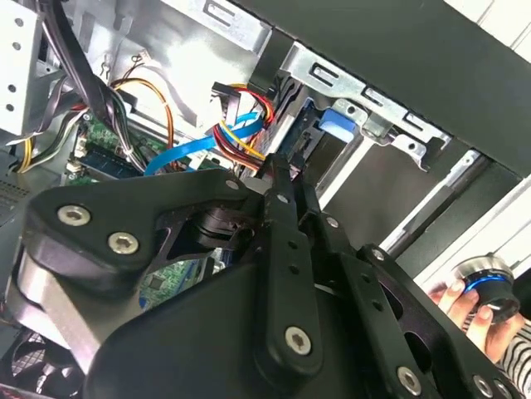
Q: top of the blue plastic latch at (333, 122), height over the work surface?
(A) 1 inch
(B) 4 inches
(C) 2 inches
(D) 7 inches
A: D
